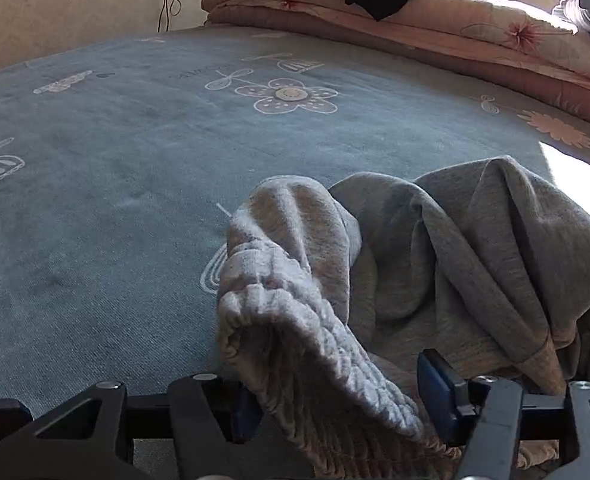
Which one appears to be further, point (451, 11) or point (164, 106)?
point (451, 11)

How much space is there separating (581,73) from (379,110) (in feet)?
1.728

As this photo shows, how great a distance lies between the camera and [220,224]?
1.244ft

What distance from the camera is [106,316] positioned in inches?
11.28

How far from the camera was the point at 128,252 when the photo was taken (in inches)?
13.57

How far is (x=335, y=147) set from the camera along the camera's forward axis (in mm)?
523

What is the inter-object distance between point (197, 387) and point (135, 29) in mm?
1968

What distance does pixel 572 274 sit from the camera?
13.3cm

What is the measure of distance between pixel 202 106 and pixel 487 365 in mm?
575

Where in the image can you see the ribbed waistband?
(303, 358)

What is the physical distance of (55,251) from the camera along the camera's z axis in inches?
13.38

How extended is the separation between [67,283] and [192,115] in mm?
351

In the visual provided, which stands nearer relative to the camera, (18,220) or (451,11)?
(18,220)

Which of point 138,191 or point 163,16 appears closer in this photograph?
point 138,191

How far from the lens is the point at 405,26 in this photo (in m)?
0.984

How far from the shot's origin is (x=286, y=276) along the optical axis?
0.348ft

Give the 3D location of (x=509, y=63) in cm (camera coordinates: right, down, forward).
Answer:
(47.2, -40.6, 86.0)

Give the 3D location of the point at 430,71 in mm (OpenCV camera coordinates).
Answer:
(298, -385, 923)
